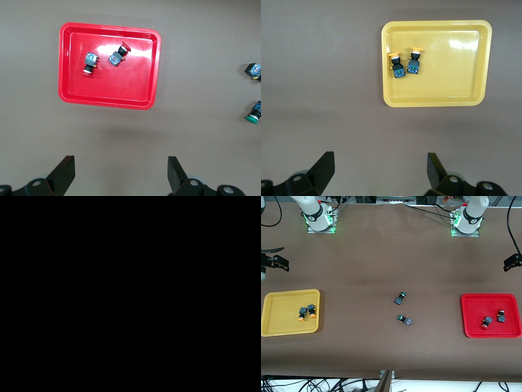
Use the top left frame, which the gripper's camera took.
### Please report the up or down distance, in the wrist camera image, between the gripper's pointing line and the red tray at (122, 81). No need to be exact.
Moving 9 centimetres up aligns it.

